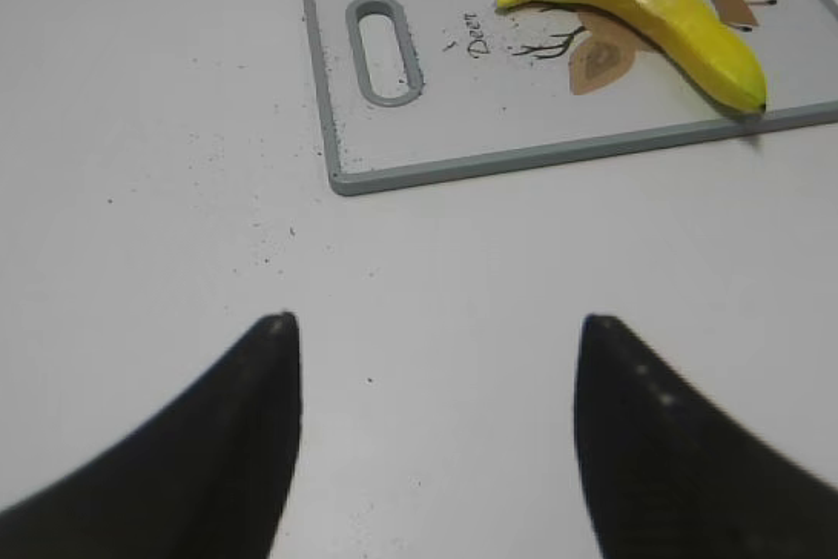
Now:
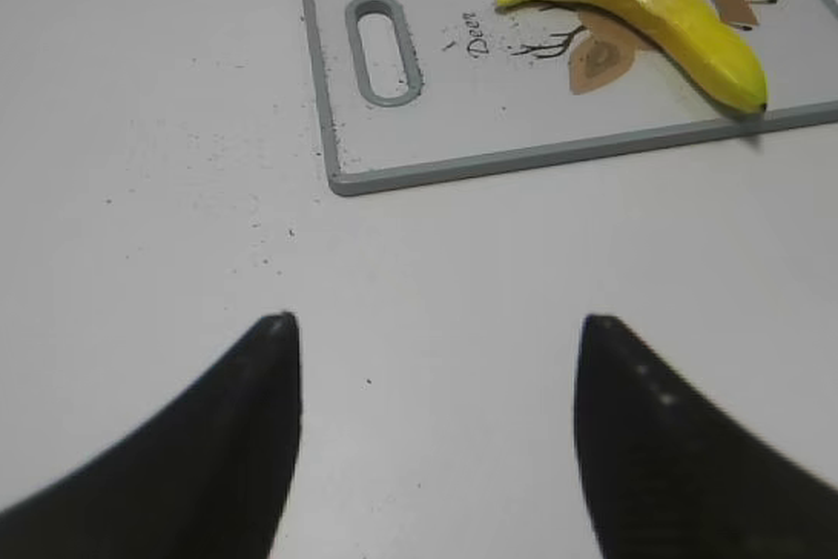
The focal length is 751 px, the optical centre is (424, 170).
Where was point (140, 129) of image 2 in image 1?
[141, 129]
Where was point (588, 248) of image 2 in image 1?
[588, 247]
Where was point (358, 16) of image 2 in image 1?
[359, 16]
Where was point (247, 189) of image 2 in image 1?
[248, 189]
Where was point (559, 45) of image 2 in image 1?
[559, 45]
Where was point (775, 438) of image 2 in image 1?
[775, 437]
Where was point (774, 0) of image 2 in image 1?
[774, 1]
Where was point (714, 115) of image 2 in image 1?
[714, 116]
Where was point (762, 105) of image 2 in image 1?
[761, 105]
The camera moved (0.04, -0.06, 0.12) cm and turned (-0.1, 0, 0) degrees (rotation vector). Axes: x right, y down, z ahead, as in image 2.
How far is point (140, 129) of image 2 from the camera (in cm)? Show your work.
In image 1: (141, 129)
Lens distortion: small
Without the rotation = (141, 129) rotated by (0.1, 0, 0) degrees = (141, 128)
Disparity in x = 141 - 140 = 1 px, too small to triangulate
Estimated depth ≈ 45.6 cm
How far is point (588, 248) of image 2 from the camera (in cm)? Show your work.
In image 1: (588, 247)
Lens distortion: small
Without the rotation = (588, 247) rotated by (0.1, 0, 0) degrees = (588, 246)
Disparity in y = 246 - 248 = -2 px, too small to triangulate
Estimated depth ≈ 40.1 cm
